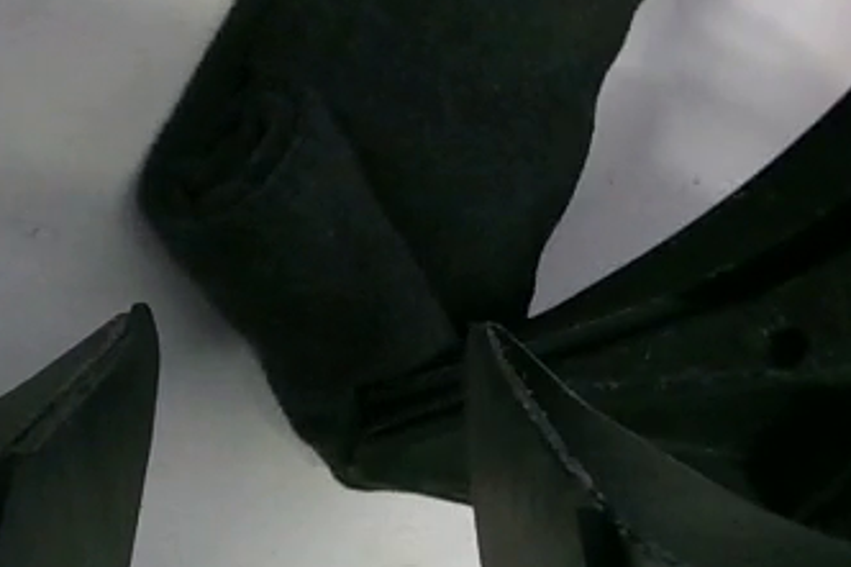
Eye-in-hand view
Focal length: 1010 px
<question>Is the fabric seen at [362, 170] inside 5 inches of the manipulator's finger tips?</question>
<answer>yes</answer>
